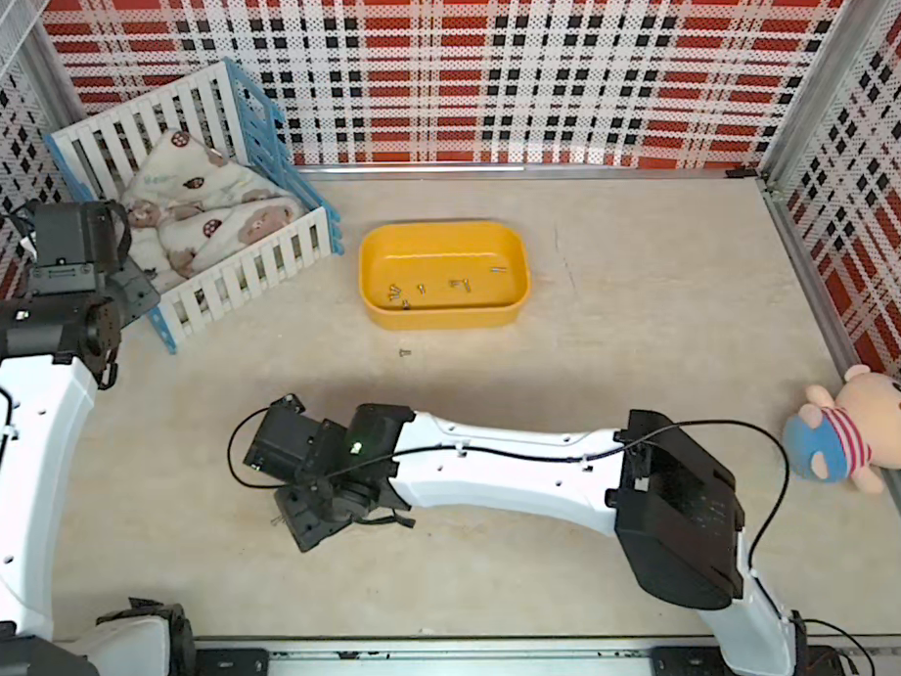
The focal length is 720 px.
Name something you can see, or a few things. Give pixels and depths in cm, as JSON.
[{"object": "yellow plastic storage box", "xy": [415, 275], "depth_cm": 108.9}]
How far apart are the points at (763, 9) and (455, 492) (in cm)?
87.2
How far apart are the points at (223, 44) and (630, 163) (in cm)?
71.9
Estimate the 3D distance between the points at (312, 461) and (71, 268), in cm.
25.7
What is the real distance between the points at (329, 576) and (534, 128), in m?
0.785
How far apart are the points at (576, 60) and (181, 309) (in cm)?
70.9
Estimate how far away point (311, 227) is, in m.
1.058
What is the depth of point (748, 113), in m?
1.197
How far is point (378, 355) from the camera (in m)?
1.014
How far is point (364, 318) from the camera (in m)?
1.043
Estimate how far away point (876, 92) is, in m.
1.014
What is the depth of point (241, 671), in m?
0.755
